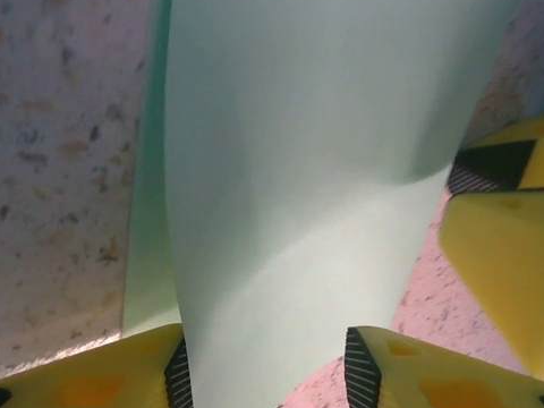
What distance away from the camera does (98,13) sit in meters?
0.067

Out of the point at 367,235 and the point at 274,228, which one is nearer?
the point at 274,228

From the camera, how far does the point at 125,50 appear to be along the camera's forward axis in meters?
0.072

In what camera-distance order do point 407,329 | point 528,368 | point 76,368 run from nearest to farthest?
point 76,368, point 528,368, point 407,329

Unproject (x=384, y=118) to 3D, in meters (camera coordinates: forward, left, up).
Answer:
(0.111, -0.029, 0.022)

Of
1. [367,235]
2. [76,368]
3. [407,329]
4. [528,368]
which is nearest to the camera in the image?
[76,368]

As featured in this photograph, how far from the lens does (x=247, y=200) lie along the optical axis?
100mm

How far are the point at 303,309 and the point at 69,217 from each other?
7.3 cm

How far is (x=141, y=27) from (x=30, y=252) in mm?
45

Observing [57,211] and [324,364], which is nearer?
[57,211]

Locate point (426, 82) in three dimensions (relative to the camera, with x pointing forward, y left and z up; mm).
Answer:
(113, -40, 32)

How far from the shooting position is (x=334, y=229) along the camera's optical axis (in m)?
0.121

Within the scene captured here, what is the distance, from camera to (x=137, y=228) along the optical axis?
8.9cm

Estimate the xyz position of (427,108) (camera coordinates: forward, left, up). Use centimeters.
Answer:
(11.7, -4.2, 2.6)

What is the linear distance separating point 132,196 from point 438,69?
8.2 cm

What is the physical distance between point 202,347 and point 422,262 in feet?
0.266

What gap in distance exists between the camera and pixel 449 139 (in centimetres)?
12.9

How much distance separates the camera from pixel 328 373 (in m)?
0.155

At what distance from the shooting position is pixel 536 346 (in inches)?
3.57

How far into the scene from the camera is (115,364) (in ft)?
0.234

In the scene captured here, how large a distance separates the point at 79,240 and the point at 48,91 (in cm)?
2.9

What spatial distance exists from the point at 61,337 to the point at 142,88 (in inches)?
2.15

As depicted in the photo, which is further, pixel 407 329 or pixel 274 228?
pixel 407 329
